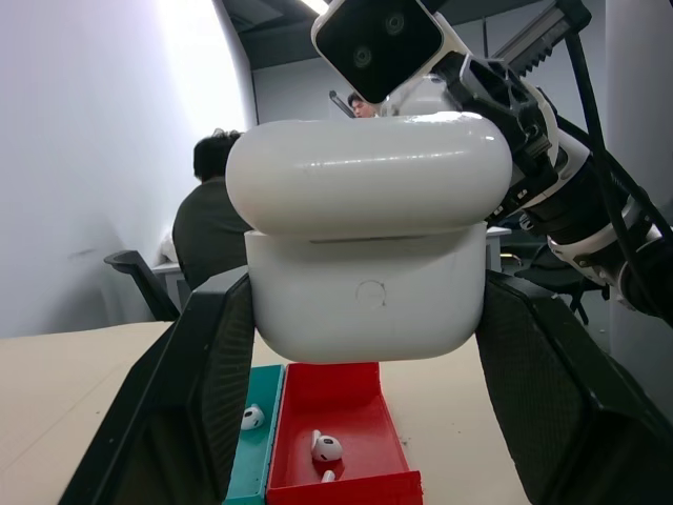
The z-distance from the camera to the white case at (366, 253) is 85 mm.
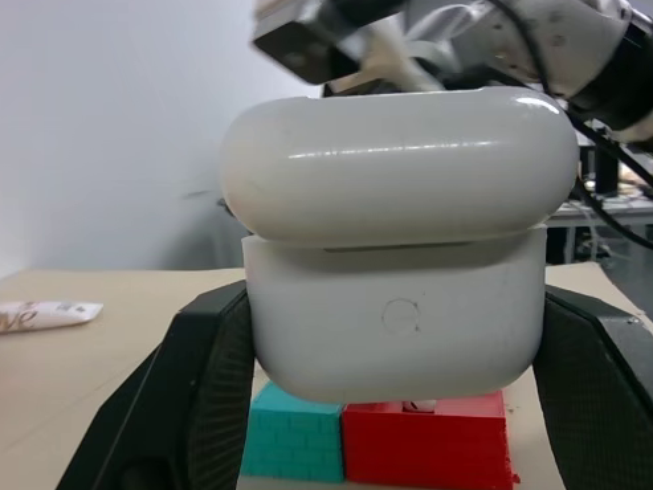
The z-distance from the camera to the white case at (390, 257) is 83 mm.
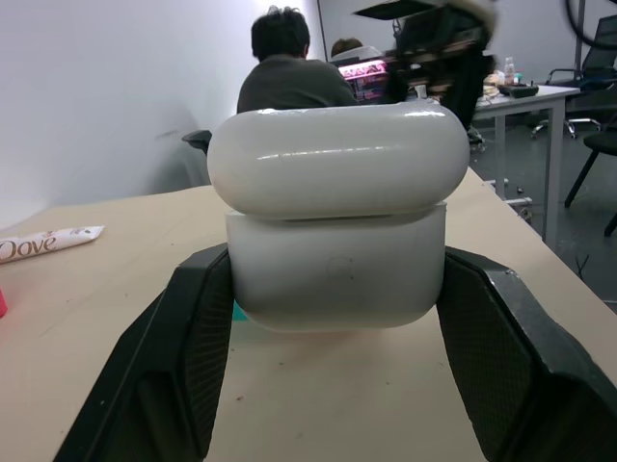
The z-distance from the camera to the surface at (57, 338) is 321 mm.
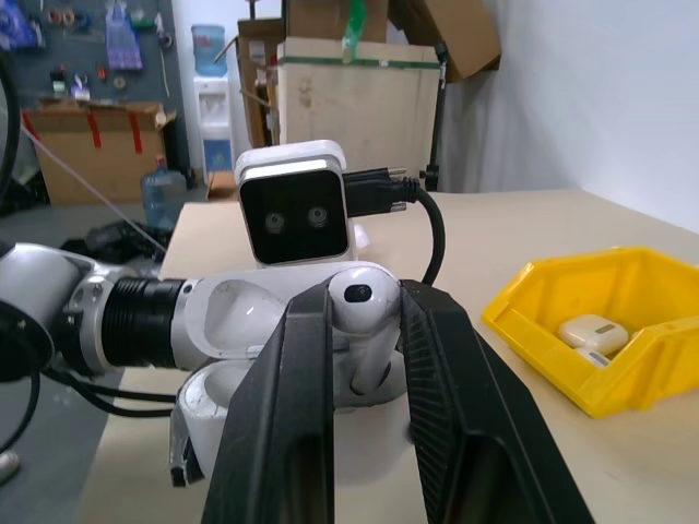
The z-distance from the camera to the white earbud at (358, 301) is 96 mm.
